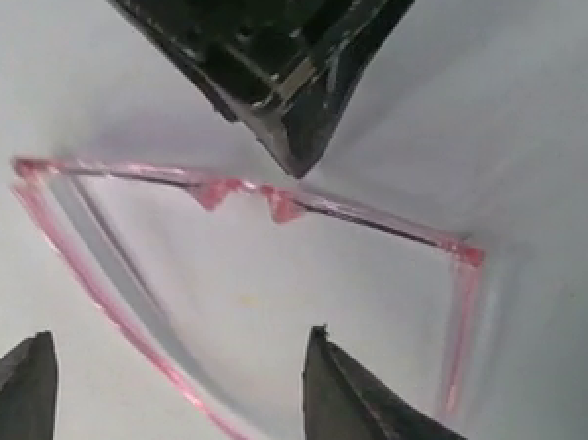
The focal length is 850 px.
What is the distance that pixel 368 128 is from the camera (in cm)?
30.1

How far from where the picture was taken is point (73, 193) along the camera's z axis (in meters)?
0.294

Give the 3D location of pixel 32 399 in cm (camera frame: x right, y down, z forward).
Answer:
(-3.9, 2.7, 12.1)

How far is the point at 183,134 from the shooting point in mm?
298

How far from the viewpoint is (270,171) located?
297 mm

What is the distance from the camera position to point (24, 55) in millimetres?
299

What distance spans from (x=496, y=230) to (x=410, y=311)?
0.132 ft

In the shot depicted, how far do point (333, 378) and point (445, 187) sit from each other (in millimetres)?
184

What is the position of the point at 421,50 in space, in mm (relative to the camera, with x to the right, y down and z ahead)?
(43, -59, 306)

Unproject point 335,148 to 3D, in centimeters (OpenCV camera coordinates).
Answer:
(1.3, -2.5, 30.0)

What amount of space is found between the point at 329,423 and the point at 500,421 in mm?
185

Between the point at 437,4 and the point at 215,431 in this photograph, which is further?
the point at 437,4

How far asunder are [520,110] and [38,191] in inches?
6.67

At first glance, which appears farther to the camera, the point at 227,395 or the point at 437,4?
the point at 437,4

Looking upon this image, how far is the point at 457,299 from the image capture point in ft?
0.967

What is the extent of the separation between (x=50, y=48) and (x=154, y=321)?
4.15 inches

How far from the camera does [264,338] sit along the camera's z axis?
290mm

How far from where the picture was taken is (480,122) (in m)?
0.303

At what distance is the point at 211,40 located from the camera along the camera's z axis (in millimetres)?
189
